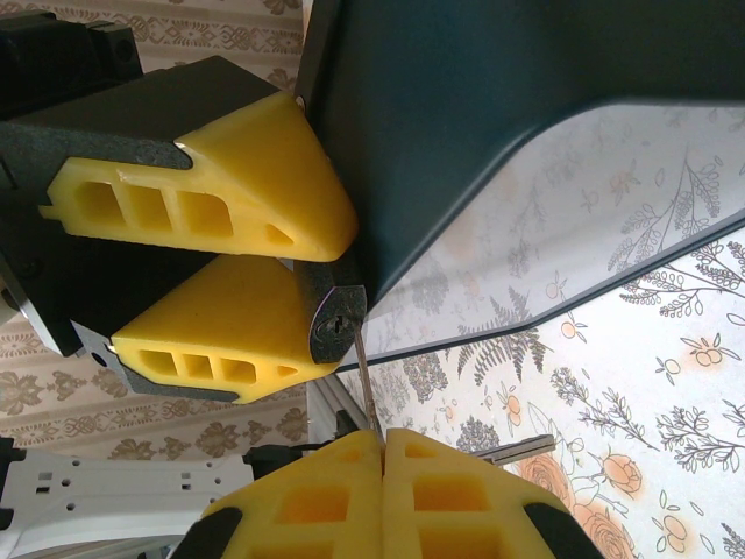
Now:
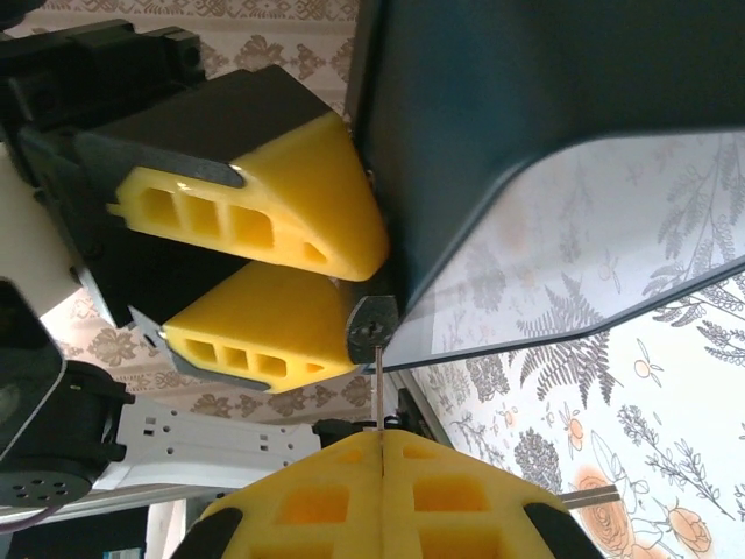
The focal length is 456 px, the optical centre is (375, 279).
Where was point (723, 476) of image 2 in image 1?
[646, 413]
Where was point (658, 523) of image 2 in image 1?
[594, 476]
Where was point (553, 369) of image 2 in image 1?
[488, 352]
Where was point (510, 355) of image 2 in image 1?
[447, 350]
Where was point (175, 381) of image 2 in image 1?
[88, 427]
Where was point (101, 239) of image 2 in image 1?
moved
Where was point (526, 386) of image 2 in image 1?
[464, 375]
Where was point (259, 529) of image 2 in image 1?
on the gripper
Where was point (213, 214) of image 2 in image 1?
moved
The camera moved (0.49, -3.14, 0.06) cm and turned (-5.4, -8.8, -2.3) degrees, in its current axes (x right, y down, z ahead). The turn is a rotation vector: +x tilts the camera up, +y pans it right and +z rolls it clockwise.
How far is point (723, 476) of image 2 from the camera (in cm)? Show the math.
Same point in image 1: (646, 413)
Lens distortion: small
Without the rotation = (646, 413) rotated by (5.4, 8.8, 2.3) degrees = (737, 393)
Shift in y = 393 - 476 = -83 px
Pixels from centre = 393 - 279 = 114 px
Depth = (focal length * move down - pixels from centre * move ahead) / shift = (456 * (-3.14) - 114 * 0.06) / (-83) = (-1431.84 - 6.84) / (-83) = -1438.68 / (-83) = 17.3 cm
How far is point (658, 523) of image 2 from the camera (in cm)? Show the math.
Same point in image 1: (594, 476)
Lens distortion: small
Without the rotation = (594, 476) rotated by (5.4, 8.8, 2.3) degrees = (669, 452)
Shift in y = 452 - 523 = -71 px
Pixels from centre = 452 - 279 = 173 px
Depth = (focal length * move down - pixels from centre * move ahead) / shift = (456 * (-3.14) - 173 * 0.06) / (-71) = (-1431.84 - 10.38) / (-71) = -1442.22 / (-71) = 20.3 cm
